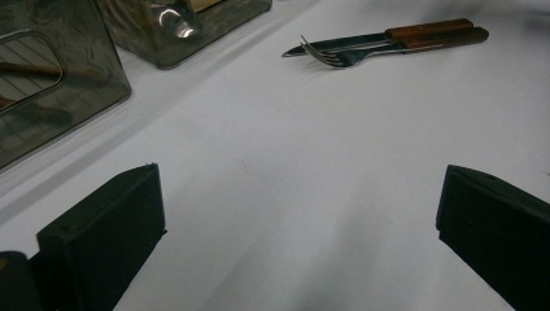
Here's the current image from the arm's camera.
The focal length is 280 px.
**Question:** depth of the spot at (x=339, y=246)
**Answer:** 141 mm.

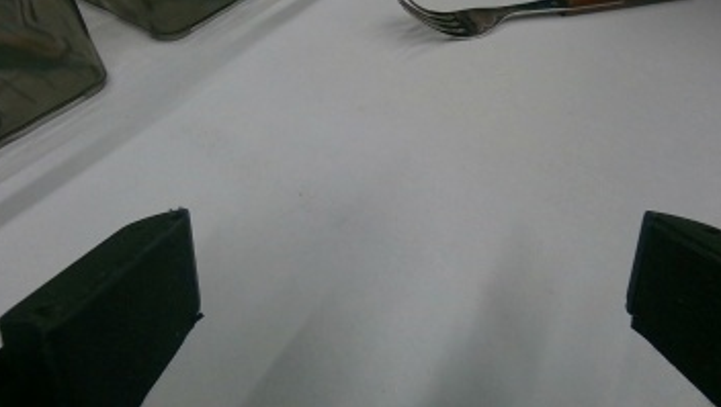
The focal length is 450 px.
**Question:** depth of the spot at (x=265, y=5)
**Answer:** 231 mm.

